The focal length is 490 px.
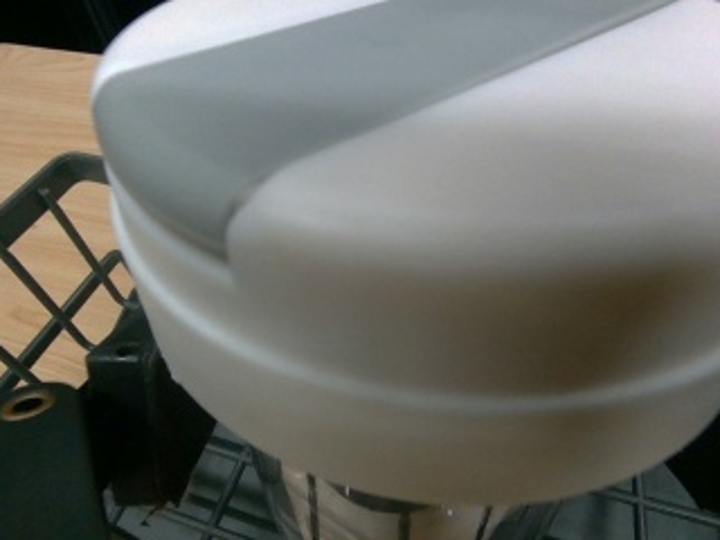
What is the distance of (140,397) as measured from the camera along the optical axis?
0.069 metres

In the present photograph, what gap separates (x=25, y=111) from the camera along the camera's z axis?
14.64 inches

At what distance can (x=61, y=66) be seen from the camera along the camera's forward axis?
0.419 meters

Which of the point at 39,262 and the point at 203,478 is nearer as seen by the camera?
the point at 203,478

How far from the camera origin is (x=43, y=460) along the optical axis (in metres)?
0.055

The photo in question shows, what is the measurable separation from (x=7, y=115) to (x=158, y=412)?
403 millimetres

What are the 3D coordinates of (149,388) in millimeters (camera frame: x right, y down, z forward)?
(-30, 17, 69)

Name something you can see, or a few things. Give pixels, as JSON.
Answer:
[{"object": "white lid", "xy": [518, 226]}]

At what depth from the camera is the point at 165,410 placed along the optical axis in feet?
0.237

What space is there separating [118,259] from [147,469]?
127 mm

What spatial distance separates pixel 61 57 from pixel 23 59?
3.4cm

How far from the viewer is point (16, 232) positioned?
0.138m

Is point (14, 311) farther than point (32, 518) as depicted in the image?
Yes

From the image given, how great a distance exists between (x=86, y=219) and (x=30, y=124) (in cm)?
13.4

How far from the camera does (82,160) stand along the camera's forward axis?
0.488 feet

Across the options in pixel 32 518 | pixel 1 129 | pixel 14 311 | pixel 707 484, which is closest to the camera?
pixel 32 518

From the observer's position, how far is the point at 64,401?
0.064m

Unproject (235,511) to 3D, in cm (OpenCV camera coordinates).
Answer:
(-4.0, 7.8, 15.8)
